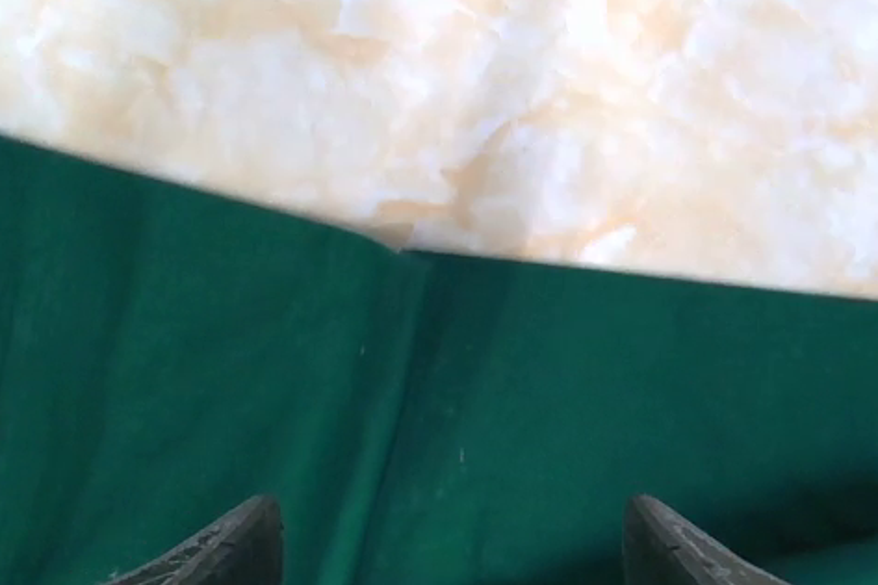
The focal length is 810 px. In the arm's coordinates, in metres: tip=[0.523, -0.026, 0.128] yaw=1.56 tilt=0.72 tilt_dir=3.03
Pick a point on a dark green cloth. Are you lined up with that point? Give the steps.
Dark green cloth: pixel (192, 357)
Where the gripper would land if lowered straight down: (427, 415)
Gap right in the image ≈ -0.072 m
Gap up in the image ≈ 0.018 m
Image right, in the arm's axes = (cos(yaw), sin(yaw)) = (cos(1.56), sin(1.56)) = (0.011, 1.000)
Image up, in the arm's axes = (-sin(yaw), cos(yaw)) = (-1.000, 0.011)
Move = gap right × image right + gap up × image up = -0.072 × (0.011, 1.000) + 0.018 × (-1.000, 0.011) = (-0.019, -0.072) m
Target = tip + move = (0.523, -0.026) + (-0.019, -0.072) = (0.504, -0.098) m
Length of the move = √((-0.019)² + (-0.072)²) = 0.074 m
Lined up (within 0.02 m)? 0.074 ≥ 0.02, so no
